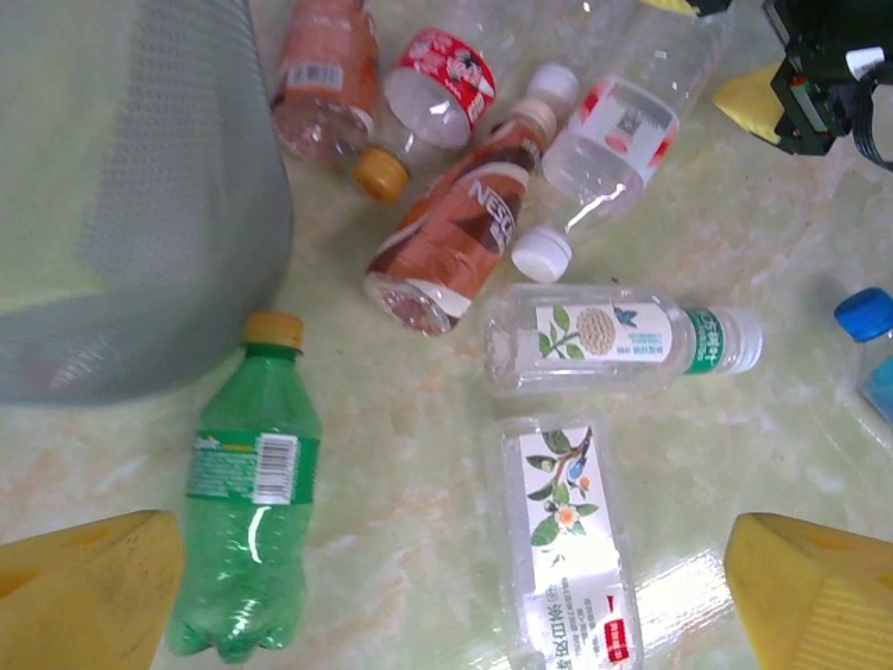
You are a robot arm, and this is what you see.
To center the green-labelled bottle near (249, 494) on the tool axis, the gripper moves 9.2 cm to the left and 11.0 cm down.
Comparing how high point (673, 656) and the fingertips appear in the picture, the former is lower.
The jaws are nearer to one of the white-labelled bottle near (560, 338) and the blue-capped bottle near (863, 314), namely the white-labelled bottle.
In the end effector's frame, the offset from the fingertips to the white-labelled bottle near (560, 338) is 5.2 cm to the right, 6.3 cm down and 17.1 cm forward.
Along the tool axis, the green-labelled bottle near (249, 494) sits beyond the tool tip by 10.9 cm.
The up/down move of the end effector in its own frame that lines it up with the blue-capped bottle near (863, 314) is 8.0 cm down.
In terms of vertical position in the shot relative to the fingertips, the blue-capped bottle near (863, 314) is further up.
